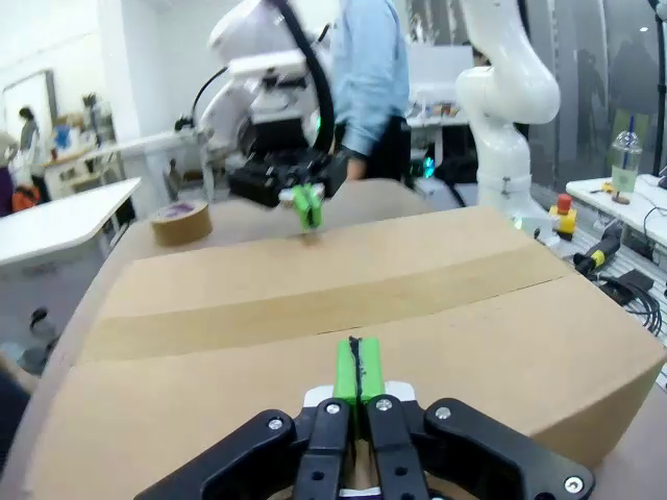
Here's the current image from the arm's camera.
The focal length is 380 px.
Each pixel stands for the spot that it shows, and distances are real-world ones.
Operator: How far from the point at (567, 231) is the point at (442, 178)?
Robot: approx. 153 centimetres
Operator: How far from the point at (414, 75) is the point at (321, 328)?
Robot: approx. 225 centimetres
Operator: How far from the point at (550, 190) is the point at (590, 59)?
Robot: approx. 142 centimetres
Operator: Out of the point at (176, 168) and the point at (442, 178), which is closer in?
Robot: the point at (442, 178)
Operator: Between the point at (567, 231) and the point at (321, 328), what's closest to the camera?
Robot: the point at (321, 328)
